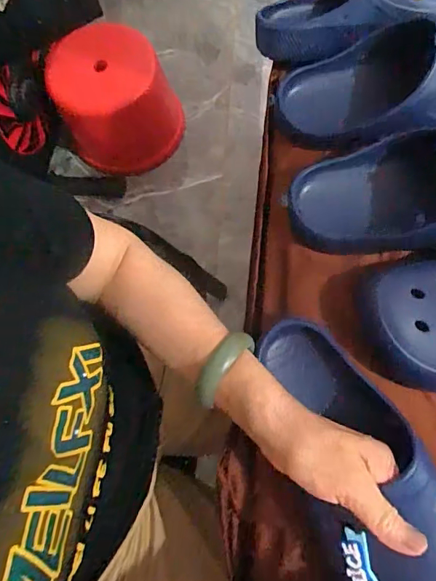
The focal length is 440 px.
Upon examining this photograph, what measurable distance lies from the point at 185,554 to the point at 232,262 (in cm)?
61.8

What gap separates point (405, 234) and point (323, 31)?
252 millimetres

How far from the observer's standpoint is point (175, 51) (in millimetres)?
1222

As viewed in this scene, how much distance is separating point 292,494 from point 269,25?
0.47 metres

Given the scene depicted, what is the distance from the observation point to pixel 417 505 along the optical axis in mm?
327

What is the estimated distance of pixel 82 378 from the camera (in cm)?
31.3

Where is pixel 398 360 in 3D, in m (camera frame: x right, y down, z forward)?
(0.157, 0.055, 0.382)

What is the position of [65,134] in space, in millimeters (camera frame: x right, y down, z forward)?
(-370, -392, 1046)

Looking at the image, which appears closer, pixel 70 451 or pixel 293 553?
pixel 70 451

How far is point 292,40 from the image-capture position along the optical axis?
0.46 metres

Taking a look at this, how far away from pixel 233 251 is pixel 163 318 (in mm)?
662

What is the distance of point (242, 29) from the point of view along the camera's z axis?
46.75 inches

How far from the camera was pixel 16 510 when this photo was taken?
0.911 feet

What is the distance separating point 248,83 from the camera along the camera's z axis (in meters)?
1.13

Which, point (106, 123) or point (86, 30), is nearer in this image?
point (86, 30)

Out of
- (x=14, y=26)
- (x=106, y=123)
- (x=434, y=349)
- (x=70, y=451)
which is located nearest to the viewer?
(x=70, y=451)

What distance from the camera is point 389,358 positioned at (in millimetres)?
387

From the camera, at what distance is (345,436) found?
31.6 cm

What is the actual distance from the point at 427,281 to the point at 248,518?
0.840 feet

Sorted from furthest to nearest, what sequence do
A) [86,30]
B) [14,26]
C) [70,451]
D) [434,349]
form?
[86,30]
[14,26]
[434,349]
[70,451]

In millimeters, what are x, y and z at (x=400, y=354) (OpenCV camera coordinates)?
(157, 50, 378)
